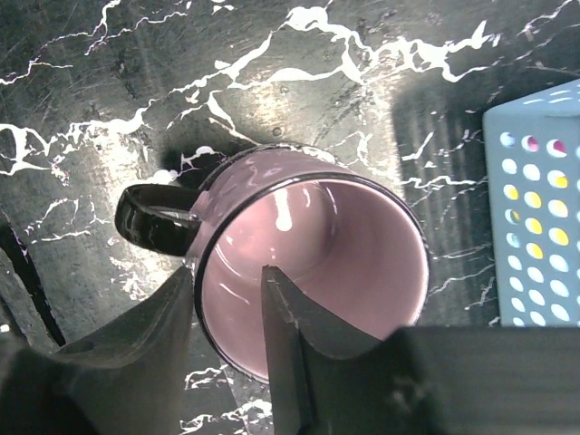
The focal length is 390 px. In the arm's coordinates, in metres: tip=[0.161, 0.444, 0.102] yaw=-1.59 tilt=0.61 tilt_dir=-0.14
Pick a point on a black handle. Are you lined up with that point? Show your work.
Black handle: pixel (163, 233)
Going straight down, the gripper lands at: (212, 267)
Error right in the image ≈ -0.017 m
Error up in the image ≈ 0.015 m
Image right, in the arm's axes = (cos(yaw), sin(yaw)) = (cos(-1.59), sin(-1.59)) = (-0.019, -1.000)
Image up, in the arm's axes = (-sin(yaw), cos(yaw)) = (1.000, -0.019)
Move = error right × image right + error up × image up = -0.017 × (-0.019, -1.000) + 0.015 × (1.000, -0.019) = (0.015, 0.017) m
Target = tip + move = (0.161, 0.444) + (0.015, 0.017) = (0.176, 0.461) m
Length of the move = √(0.015² + 0.017²) = 0.023 m
Lined up (within 0.02 m)? 0.023 ≥ 0.02, so no
